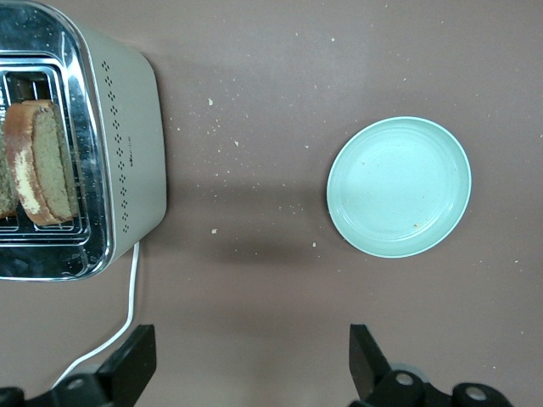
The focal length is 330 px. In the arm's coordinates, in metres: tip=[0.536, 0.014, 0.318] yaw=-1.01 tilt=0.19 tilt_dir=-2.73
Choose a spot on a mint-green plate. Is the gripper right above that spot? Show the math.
Mint-green plate: pixel (399, 190)
Going straight down, the gripper lands at: (273, 189)
Error right in the image ~ 0.180 m
Error up in the image ~ -0.002 m
Image right, in the arm's axes = (cos(yaw), sin(yaw)) = (cos(-1.01), sin(-1.01)) = (0.532, -0.847)
Image up, in the arm's axes = (-sin(yaw), cos(yaw)) = (0.847, 0.532)
Move = error right * image right + error up * image up = 0.180 * (0.532, -0.847) + (-0.002) * (0.847, 0.532) = (0.094, -0.154) m
Target = tip + move = (0.536, 0.014) + (0.094, -0.154) = (0.630, -0.140) m
Length of the move = sqrt(0.094**2 + (-0.154)**2) = 0.180 m
Lined up (within 0.02 m)? 0.180 >= 0.02, so no
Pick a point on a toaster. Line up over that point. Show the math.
Toaster: pixel (100, 84)
Going straight down, the gripper lands at: (273, 189)
Error right in the image ~ -0.147 m
Error up in the image ~ 0.135 m
Image right, in the arm's axes = (cos(yaw), sin(yaw)) = (cos(-1.01), sin(-1.01)) = (0.532, -0.847)
Image up, in the arm's axes = (-sin(yaw), cos(yaw)) = (0.847, 0.532)
Move = error right * image right + error up * image up = -0.147 * (0.532, -0.847) + 0.135 * (0.847, 0.532) = (0.036, 0.196) m
Target = tip + move = (0.536, 0.014) + (0.036, 0.196) = (0.572, 0.210) m
Length of the move = sqrt(0.036**2 + 0.196**2) = 0.199 m
Lined up already (within 0.02 m)? 0.199 >= 0.02, so no
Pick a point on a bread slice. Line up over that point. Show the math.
Bread slice: pixel (38, 156)
Going straight down, the gripper lands at: (273, 189)
Error right in the image ~ -0.172 m
Error up in the image ~ 0.078 m
Image right, in the arm's axes = (cos(yaw), sin(yaw)) = (cos(-1.01), sin(-1.01)) = (0.532, -0.847)
Image up, in the arm's axes = (-sin(yaw), cos(yaw)) = (0.847, 0.532)
Move = error right * image right + error up * image up = -0.172 * (0.532, -0.847) + 0.078 * (0.847, 0.532) = (-0.025, 0.187) m
Target = tip + move = (0.536, 0.014) + (-0.025, 0.187) = (0.511, 0.201) m
Length of the move = sqrt((-0.025)**2 + 0.187**2) = 0.189 m
Lined up already (within 0.02 m)? 0.189 >= 0.02, so no
